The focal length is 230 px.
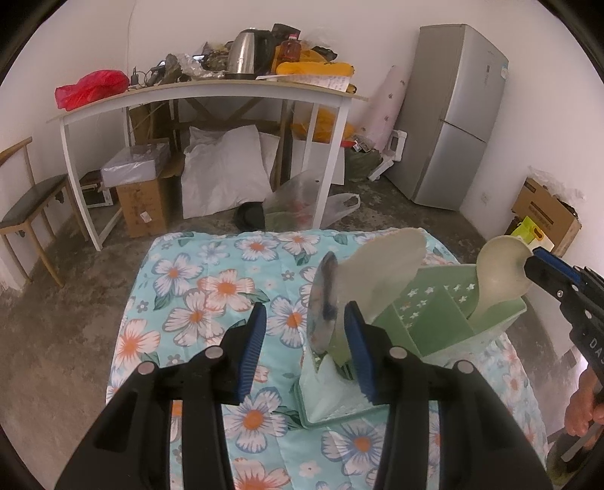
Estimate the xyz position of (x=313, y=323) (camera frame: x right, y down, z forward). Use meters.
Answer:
(0.006, 0.036, 0.117)

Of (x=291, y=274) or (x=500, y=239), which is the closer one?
(x=500, y=239)

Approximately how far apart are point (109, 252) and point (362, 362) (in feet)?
4.099

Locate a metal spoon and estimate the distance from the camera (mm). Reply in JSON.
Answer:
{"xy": [327, 298], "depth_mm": 109}

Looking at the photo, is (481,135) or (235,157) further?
(481,135)

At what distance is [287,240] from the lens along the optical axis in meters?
0.361

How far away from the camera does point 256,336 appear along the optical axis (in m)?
0.097

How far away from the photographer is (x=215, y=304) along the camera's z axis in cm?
25.1

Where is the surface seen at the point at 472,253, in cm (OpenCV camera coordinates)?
(123.1, -0.4, 135.8)

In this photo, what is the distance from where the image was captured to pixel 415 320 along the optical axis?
0.181m

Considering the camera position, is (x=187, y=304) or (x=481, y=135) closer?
(x=187, y=304)

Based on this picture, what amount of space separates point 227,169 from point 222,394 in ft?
4.061

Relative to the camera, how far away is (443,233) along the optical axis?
1468 mm

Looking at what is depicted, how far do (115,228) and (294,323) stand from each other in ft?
4.204

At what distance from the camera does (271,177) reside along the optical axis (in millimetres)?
1309

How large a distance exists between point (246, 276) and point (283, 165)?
124.7 cm

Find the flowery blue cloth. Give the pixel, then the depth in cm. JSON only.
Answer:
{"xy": [211, 298], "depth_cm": 25.6}

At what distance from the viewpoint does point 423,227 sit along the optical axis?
1477 mm

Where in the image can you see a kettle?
(247, 53)

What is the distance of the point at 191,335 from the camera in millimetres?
214
